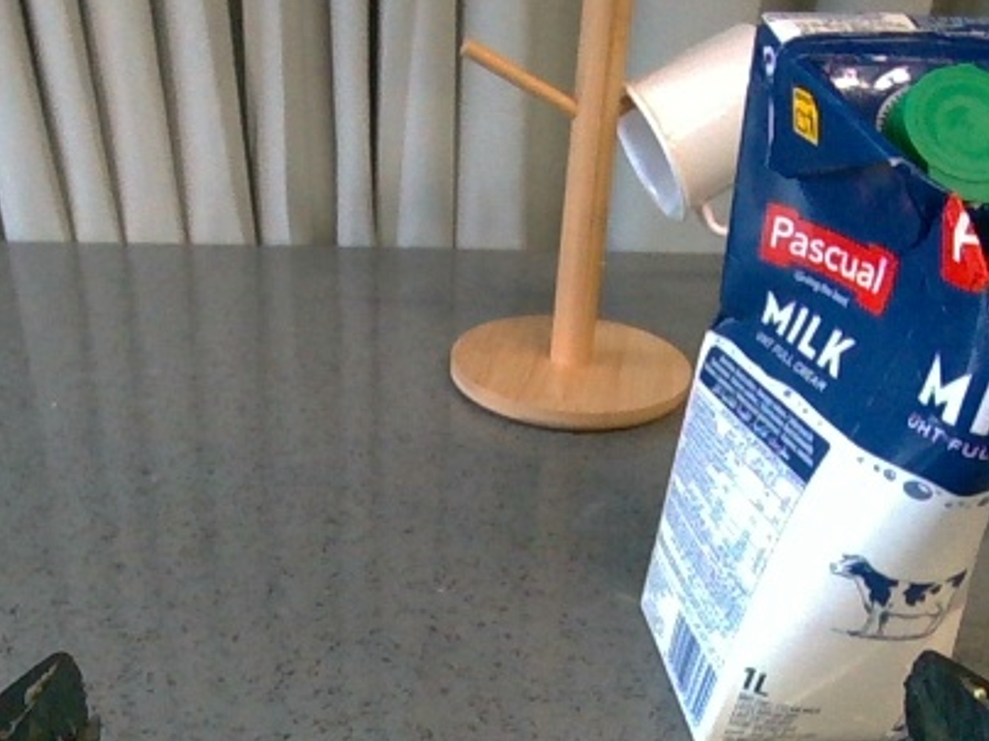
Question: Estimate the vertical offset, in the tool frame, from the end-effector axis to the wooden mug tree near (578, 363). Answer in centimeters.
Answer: down: 14.4

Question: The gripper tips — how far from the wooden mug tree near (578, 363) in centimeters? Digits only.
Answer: 43.3

